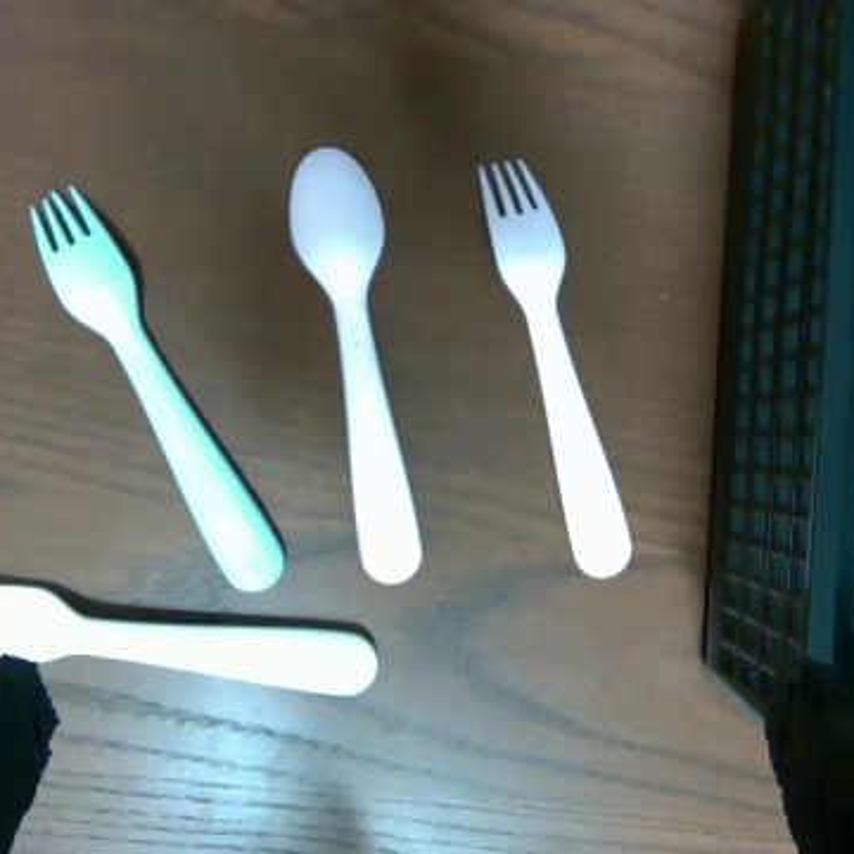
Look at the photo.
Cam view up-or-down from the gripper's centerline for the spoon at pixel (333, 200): up
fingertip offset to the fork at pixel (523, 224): 0.046 m right, 0.015 m up and 0.218 m forward
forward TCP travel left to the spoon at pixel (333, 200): 0.214 m
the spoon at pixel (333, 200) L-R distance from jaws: 0.023 m left
